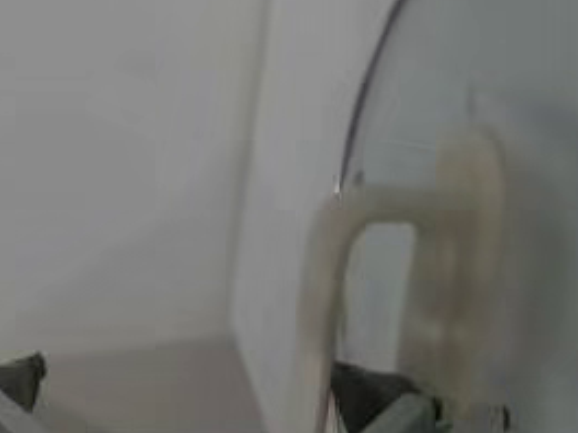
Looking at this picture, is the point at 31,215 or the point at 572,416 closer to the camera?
the point at 572,416

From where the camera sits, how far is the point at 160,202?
20.32 inches

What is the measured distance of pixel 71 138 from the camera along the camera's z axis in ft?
1.565

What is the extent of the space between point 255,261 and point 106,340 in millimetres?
149

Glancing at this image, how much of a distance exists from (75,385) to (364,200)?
0.413 m

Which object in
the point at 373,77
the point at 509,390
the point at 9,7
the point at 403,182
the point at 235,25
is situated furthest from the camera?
the point at 235,25

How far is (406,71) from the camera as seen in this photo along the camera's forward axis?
288mm

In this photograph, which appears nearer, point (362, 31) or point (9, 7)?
point (362, 31)

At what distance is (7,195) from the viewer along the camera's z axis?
482 millimetres

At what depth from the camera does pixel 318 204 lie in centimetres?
38.3

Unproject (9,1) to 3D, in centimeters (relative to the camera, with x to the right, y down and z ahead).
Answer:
(-17.5, -13.6, 42.7)

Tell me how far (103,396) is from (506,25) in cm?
45.9

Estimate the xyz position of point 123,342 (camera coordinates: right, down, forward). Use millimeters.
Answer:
(-131, 100, 560)

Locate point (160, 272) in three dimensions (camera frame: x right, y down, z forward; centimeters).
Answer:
(-9.8, 4.2, 54.2)

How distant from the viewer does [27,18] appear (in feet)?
1.427

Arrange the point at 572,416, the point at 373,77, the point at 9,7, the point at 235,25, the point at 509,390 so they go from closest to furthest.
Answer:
the point at 572,416 < the point at 509,390 < the point at 373,77 < the point at 9,7 < the point at 235,25

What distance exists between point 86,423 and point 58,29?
1.071 ft

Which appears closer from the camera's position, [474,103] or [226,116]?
[474,103]

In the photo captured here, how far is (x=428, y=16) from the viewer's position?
0.895ft

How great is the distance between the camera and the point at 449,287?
0.234 m

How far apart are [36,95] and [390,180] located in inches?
10.56

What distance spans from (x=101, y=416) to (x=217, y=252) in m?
0.177

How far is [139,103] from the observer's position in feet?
1.573
